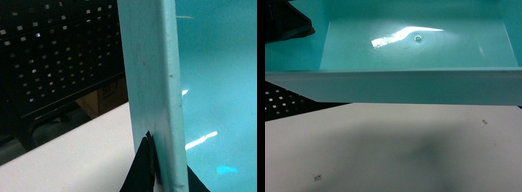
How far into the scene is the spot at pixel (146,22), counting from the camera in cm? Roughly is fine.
7 cm

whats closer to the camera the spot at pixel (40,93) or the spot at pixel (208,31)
the spot at pixel (208,31)

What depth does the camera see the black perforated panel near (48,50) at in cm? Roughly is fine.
59 cm

